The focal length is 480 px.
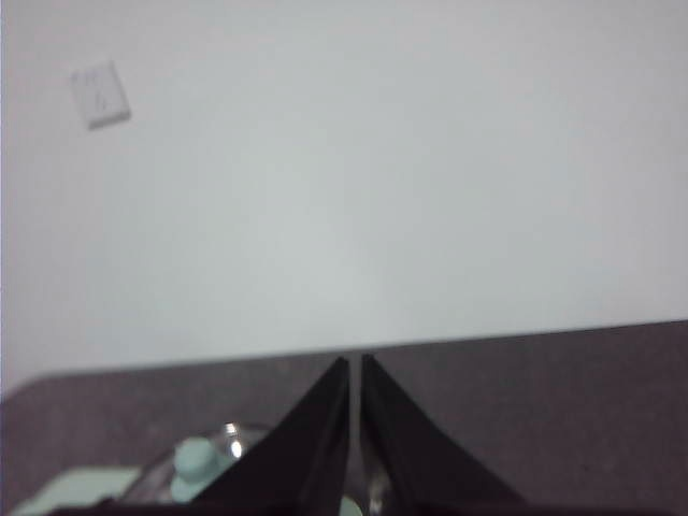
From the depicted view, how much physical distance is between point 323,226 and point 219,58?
0.991 ft

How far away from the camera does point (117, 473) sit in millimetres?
512

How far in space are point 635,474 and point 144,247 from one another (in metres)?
0.817

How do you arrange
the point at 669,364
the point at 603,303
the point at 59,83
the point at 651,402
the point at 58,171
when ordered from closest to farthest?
the point at 651,402
the point at 669,364
the point at 603,303
the point at 59,83
the point at 58,171

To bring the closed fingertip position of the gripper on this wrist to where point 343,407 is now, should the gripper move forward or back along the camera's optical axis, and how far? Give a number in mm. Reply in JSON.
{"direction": "back", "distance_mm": 23}

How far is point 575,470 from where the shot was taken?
508mm

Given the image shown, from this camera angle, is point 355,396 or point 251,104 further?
point 251,104

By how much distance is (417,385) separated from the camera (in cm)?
71.0

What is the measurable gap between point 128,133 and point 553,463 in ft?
2.609

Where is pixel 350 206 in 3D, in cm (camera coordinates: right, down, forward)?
(-0.3, -7.9, 77.7)

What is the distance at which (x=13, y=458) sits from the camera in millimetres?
739

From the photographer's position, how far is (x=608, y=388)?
0.616 meters

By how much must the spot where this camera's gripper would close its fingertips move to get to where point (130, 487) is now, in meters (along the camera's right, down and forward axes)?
(-0.182, 0.159, 0.275)

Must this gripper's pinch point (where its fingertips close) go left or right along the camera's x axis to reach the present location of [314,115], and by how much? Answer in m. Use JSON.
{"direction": "left", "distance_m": 0.059}

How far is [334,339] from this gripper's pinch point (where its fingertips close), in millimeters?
755

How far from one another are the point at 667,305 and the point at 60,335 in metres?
1.120

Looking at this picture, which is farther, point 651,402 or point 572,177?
point 572,177

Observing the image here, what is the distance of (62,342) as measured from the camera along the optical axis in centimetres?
102.5

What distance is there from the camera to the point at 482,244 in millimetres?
747

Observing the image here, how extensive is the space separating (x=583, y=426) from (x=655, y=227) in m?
0.307

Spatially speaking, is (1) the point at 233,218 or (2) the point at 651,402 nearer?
(2) the point at 651,402

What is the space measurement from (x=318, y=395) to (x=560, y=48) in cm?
68.4

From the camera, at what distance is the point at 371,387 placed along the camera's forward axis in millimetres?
102

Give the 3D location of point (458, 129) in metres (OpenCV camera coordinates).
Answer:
(0.153, -0.184, 0.703)

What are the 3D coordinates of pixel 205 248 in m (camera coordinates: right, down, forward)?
(-0.262, -0.013, 0.867)

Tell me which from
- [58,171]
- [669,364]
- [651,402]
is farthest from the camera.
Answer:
[58,171]

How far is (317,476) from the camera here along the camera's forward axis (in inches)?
3.04
